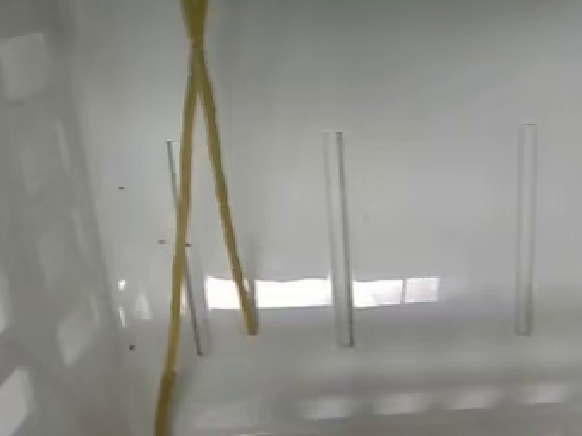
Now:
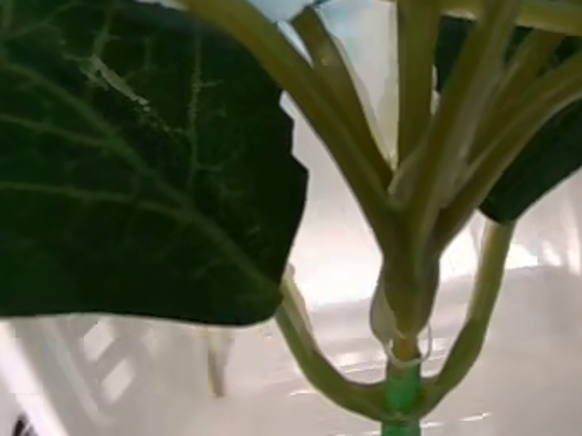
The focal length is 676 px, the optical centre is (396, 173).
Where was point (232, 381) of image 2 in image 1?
[190, 426]
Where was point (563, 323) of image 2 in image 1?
out of view
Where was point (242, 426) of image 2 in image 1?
out of view
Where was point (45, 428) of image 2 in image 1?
out of view
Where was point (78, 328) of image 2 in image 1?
out of view
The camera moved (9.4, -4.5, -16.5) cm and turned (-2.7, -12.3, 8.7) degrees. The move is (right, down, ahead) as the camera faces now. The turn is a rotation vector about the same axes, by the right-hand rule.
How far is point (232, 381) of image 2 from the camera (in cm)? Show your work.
Same point in image 1: (190, 426)
Lens distortion: small
With the camera's turn undone = (190, 426) rotated by (2.7, 12.3, -8.7) degrees = (378, 398)
Disparity in x = 378 - 232 = 146 px
Pixels from centre = 378 - 396 = -18 px
Depth = (focal length * move right - pixels from centre * move ahead) / disparity = (676 * 9.4 - (-18) * (-16.5)) / 146 = (6354.4 - 297) / 146 = 6057.4 / 146 = 41.5 cm
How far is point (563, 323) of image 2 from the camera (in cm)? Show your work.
Same point in image 1: out of view, so can't triangulate
Estimated depth: about 37.9 cm
